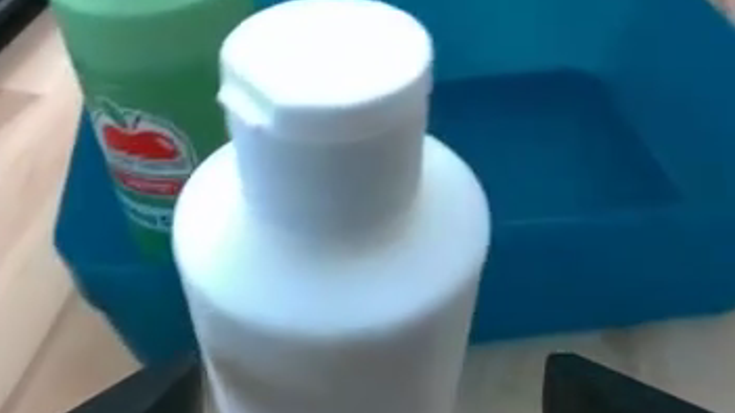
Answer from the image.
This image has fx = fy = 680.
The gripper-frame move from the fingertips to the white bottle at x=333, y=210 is one centimetre left, three centimetres up and two centimetres back.
